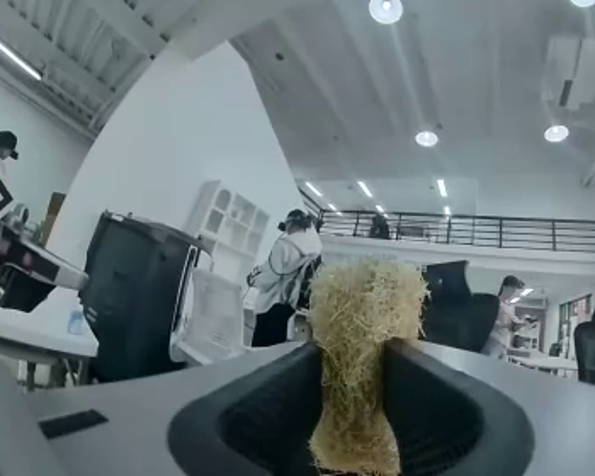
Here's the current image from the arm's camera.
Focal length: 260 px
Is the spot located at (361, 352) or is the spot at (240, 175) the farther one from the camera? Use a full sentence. Of the pair the spot located at (361, 352) and the spot at (240, 175), the one farther out is the spot at (240, 175).
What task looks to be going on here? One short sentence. The gripper seems to be handling a clump of straw-like material.
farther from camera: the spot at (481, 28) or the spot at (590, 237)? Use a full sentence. In terms of distance to the camera, between the spot at (481, 28) and the spot at (590, 237) the larger belongs to the spot at (590, 237).
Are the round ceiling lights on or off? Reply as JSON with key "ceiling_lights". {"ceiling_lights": "on"}
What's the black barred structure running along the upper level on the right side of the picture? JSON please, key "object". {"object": "railing"}
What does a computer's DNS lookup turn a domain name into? An IP address
